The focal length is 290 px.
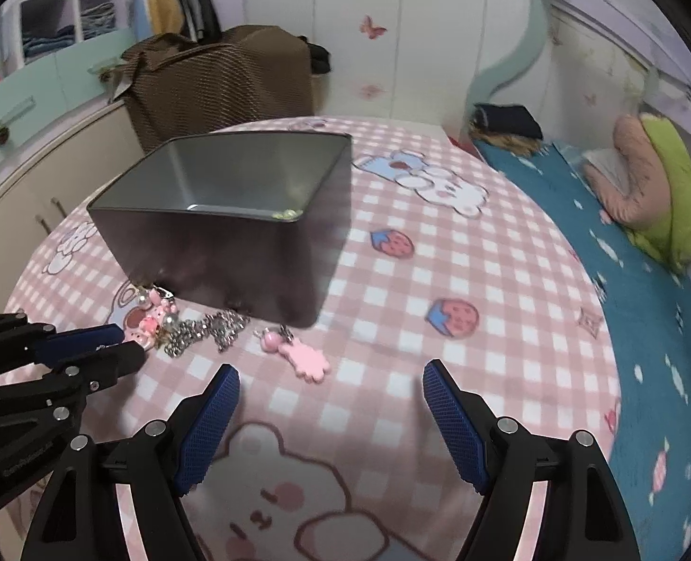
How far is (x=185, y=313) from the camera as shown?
15.5cm

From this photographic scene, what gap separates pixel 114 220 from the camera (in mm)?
120

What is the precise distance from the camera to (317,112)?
1375 millimetres

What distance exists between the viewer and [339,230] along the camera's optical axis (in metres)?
0.166

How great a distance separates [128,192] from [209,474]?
0.179 metres

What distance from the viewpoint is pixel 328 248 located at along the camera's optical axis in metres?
0.149

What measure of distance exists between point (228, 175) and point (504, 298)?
21.1 centimetres

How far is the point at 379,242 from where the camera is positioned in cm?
19.7

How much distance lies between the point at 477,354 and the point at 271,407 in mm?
107

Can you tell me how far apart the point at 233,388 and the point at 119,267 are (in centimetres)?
16.2

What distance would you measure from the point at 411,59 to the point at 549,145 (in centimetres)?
89.4

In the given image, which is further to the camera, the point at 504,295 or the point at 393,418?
the point at 504,295

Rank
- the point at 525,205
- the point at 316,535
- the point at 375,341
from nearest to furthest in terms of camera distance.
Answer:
the point at 316,535 → the point at 375,341 → the point at 525,205

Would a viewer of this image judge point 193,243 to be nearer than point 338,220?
Yes

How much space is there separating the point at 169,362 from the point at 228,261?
2.66 inches

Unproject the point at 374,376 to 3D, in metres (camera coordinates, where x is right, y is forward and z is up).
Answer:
(0.014, 0.133, -0.045)

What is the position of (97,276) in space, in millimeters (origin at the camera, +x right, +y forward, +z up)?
(-199, 174, 6)

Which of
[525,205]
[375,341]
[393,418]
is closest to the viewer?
[393,418]

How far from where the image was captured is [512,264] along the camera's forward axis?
0.187 meters

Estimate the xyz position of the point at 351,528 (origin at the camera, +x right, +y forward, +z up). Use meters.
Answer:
(0.004, 0.085, -0.098)

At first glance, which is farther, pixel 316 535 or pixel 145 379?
pixel 145 379

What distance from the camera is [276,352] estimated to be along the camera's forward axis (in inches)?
5.54

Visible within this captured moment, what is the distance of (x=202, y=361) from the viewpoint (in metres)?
0.134
